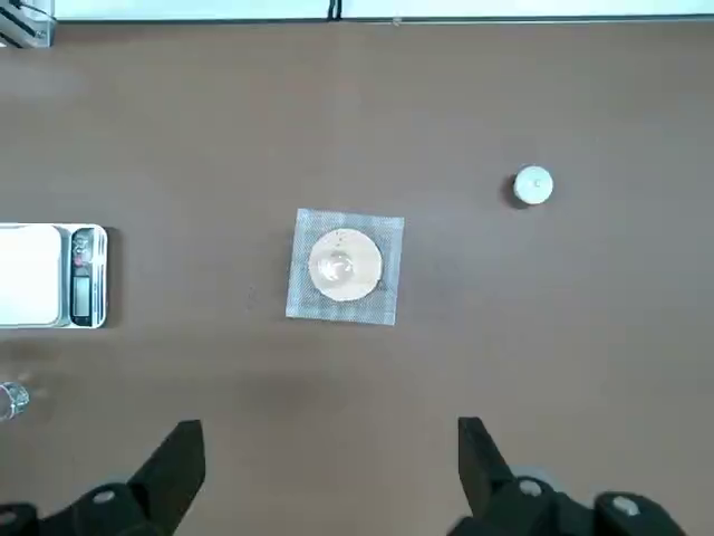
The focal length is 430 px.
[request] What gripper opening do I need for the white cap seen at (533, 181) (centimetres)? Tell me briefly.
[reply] Width-wise, the white cap seen at (533, 181) comes in at 5.2 cm.
